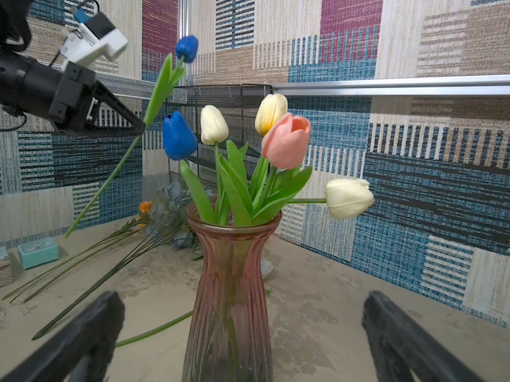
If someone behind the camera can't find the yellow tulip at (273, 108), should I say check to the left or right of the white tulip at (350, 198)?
left
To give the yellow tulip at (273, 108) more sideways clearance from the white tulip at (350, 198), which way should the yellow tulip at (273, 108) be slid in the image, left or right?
left
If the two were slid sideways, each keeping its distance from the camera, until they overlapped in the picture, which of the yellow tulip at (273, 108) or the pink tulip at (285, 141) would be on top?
the pink tulip
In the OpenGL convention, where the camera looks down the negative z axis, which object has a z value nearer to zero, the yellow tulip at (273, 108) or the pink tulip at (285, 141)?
the pink tulip
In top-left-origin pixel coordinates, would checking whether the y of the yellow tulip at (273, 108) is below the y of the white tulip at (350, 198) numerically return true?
yes
